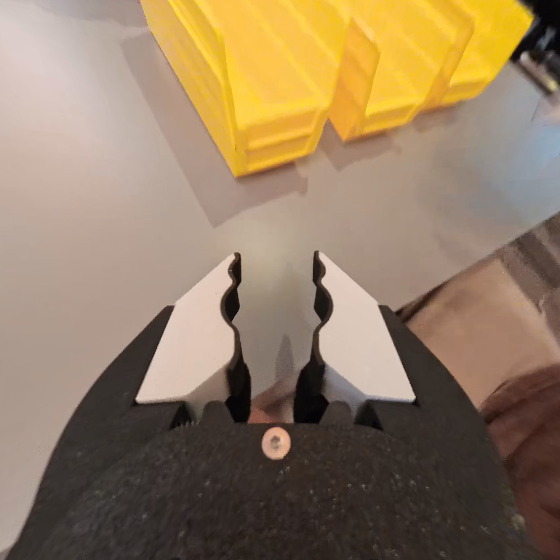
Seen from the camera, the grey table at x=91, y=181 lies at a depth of 0.236 m.
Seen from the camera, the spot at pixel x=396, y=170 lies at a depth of 0.314 m.
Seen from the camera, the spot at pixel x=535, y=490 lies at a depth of 0.203 m.
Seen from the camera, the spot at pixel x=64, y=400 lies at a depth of 0.175 m.
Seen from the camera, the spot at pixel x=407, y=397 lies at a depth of 0.062 m.
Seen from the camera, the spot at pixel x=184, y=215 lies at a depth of 0.241 m.
